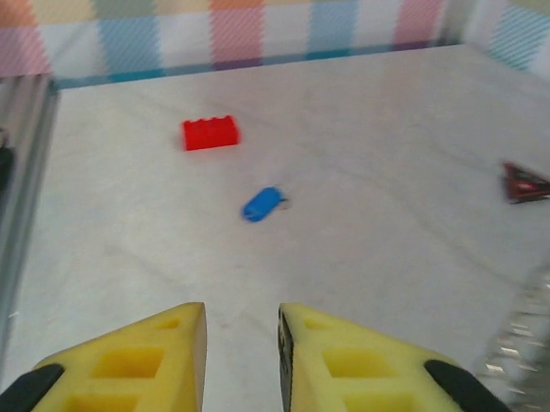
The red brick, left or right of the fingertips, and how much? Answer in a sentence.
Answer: Measured sideways from the fingers, the position of the red brick is 3.3 cm left.
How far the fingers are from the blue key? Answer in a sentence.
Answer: The Euclidean distance from the gripper fingertips to the blue key is 27.5 cm.
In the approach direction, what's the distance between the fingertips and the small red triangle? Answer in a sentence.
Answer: Counting only the direction the gripper points, the small red triangle is ahead of the jaw tips by 27.8 cm.
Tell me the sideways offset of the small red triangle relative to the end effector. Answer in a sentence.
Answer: The lateral shift required before the jaws line up with the small red triangle is 29.0 cm right.
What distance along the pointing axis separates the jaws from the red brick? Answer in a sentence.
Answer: The approach-axis offset between the TCP and the red brick is 35.2 cm.
